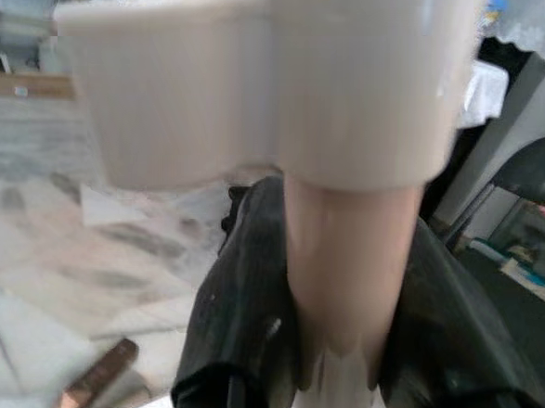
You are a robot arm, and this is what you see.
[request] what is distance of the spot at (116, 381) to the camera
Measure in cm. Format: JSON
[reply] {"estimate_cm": 78.2}
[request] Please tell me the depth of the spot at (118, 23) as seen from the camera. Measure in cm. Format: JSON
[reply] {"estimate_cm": 5.7}
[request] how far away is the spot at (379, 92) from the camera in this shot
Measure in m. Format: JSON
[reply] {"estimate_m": 0.055}
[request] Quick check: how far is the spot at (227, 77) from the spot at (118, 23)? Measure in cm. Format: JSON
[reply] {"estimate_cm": 1.8}
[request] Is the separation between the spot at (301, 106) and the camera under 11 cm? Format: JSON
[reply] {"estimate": true}
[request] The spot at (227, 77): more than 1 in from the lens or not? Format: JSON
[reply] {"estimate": true}
